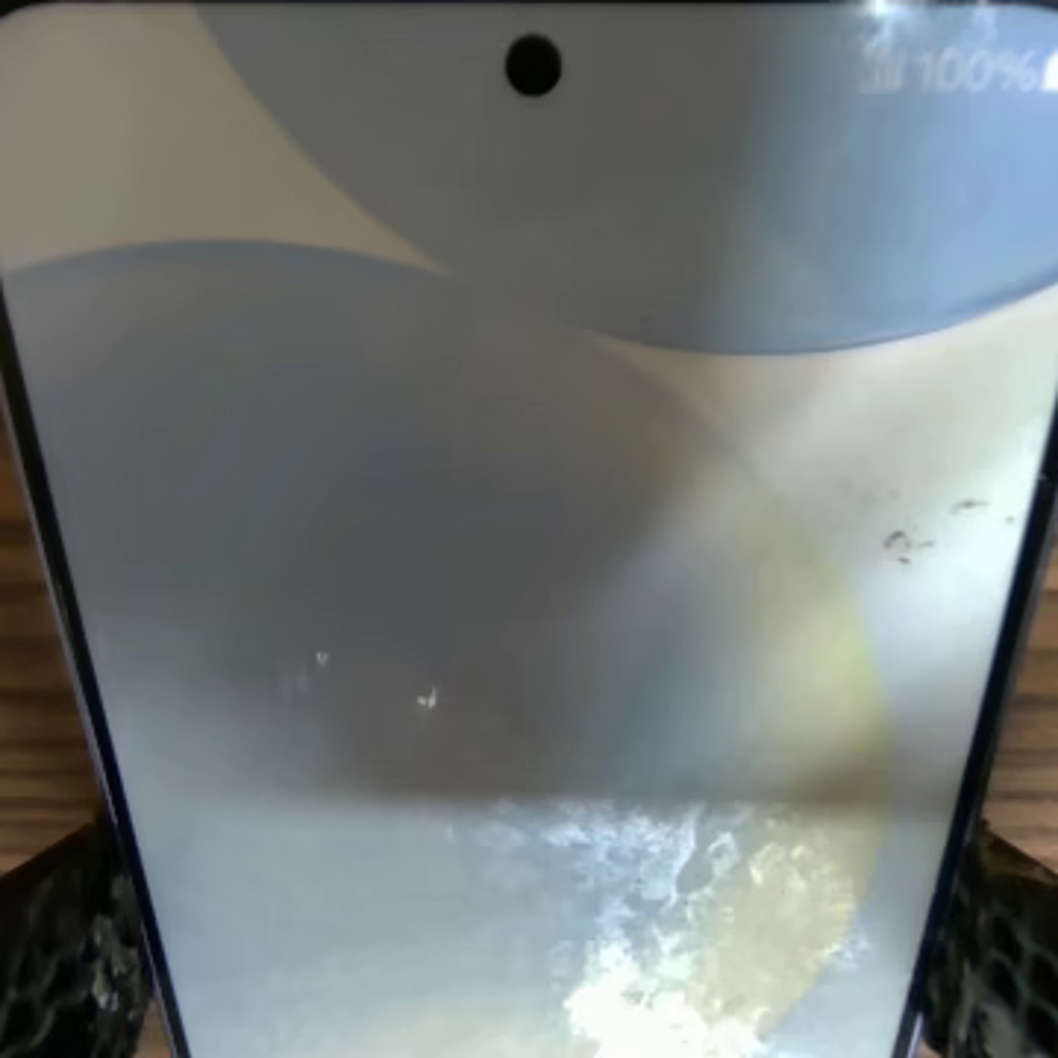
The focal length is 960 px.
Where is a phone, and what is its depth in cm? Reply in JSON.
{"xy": [551, 318], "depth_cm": 6.2}
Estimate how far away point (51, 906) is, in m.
0.08
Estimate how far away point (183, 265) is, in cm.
6.1
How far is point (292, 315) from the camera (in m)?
0.06
